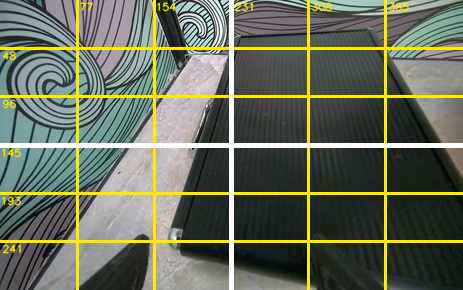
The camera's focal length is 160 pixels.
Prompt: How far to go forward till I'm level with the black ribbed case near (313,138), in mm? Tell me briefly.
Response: 73 millimeters forward.

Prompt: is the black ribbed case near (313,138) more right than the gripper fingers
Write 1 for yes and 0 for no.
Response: 1

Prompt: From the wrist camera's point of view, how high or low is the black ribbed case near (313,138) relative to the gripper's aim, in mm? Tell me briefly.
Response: Should be 29 millimeters up.

